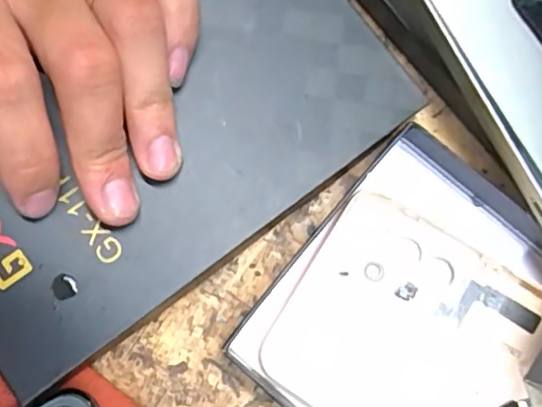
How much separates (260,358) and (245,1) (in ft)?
0.403

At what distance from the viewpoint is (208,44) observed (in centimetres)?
20.8

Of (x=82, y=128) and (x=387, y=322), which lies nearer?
(x=82, y=128)

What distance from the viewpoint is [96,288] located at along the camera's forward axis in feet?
0.616

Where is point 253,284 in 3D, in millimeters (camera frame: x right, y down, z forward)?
(-7, 29, 215)

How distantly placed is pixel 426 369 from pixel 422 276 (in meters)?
0.031

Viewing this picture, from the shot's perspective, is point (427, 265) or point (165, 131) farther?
point (427, 265)

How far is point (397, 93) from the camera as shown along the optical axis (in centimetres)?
21.2

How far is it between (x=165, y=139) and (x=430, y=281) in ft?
0.339

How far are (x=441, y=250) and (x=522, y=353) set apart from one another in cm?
4.2

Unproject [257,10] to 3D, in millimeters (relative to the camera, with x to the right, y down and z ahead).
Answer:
(-5, -67, 210)

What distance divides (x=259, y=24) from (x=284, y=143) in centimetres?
4.3

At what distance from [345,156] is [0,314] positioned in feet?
0.407

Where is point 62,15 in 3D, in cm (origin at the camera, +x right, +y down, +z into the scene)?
(-6.1, -5.5, 17.0)

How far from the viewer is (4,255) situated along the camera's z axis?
7.31 inches

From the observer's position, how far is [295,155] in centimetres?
20.4

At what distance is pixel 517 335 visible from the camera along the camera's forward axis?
21.4cm

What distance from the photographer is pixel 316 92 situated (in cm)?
20.8

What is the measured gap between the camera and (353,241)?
8.42 inches

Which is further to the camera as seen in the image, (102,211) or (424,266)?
(424,266)

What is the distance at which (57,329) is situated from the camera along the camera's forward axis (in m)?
0.184
